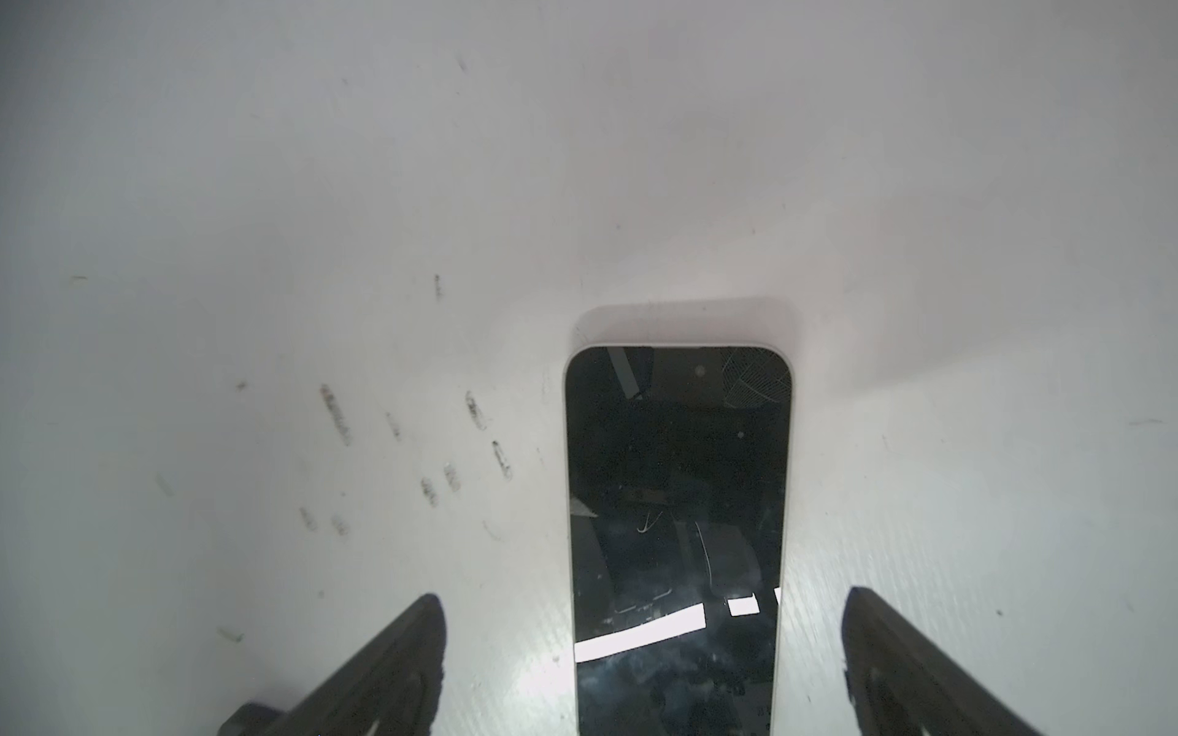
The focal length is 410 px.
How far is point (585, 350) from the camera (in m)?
0.135
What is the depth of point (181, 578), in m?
0.164
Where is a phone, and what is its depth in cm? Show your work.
Location: (677, 417)
Edge pixels: (570, 540), (781, 540)
Apparent size = 781 - 570 = 211 px
Physical size: about 7.1 cm
Depth = focal length * physical size / apparent size = 410 * 7.1 / 211 = 13.8 cm
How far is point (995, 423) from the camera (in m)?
0.131
